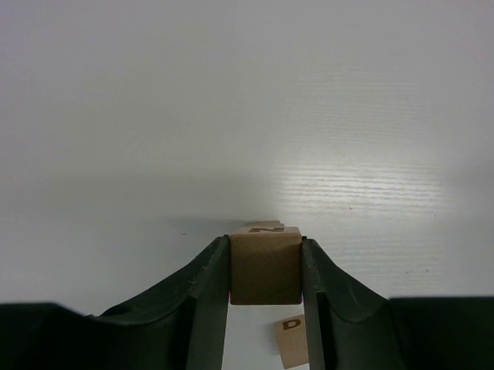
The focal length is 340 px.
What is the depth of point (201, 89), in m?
0.300
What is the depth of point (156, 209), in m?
0.299
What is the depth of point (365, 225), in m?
0.308
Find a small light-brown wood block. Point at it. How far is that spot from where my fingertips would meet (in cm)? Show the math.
Where the fingertips would meet: pixel (266, 246), depth ~ 14.9 cm
Small light-brown wood block: pixel (289, 331), depth ~ 28.0 cm
Ahead = object depth - fingertip depth = 28.0 - 14.9 = 13.1 cm
Right of the fingertips ~ 1.3 cm
Down from the fingertips ~ 8.7 cm
Straight-line distance = sqrt(ahead**2 + right**2 + down**2) = sqrt(13.1**2 + 1.3**2 + 8.7**2) = 15.8 cm
